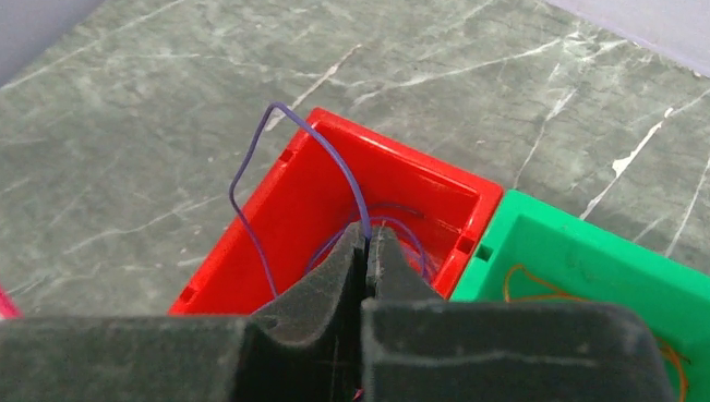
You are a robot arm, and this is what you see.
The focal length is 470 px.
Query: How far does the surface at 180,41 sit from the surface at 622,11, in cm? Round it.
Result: It comes to 38 centimetres.
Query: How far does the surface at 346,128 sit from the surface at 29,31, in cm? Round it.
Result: It comes to 43 centimetres.
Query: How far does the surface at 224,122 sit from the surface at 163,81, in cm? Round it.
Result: It comes to 9 centimetres.
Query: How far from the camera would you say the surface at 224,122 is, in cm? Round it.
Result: 40 centimetres.
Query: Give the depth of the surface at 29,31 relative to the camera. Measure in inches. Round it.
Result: Roughly 20 inches.
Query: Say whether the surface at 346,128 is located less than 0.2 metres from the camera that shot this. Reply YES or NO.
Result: NO
